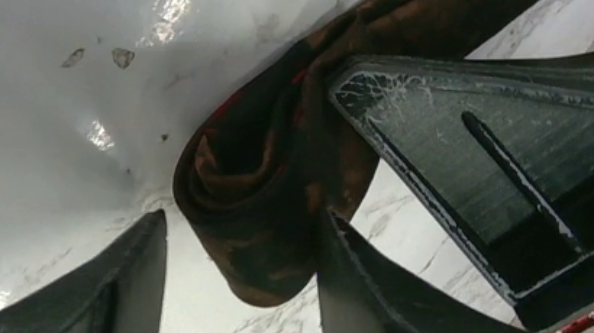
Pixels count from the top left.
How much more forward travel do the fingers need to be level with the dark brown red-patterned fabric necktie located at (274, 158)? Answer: 0.012 meters
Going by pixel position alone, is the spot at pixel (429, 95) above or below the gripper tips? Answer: Above
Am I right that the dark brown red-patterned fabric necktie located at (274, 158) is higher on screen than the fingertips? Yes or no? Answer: Yes
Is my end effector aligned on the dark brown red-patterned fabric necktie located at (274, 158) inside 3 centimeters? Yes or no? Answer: Yes
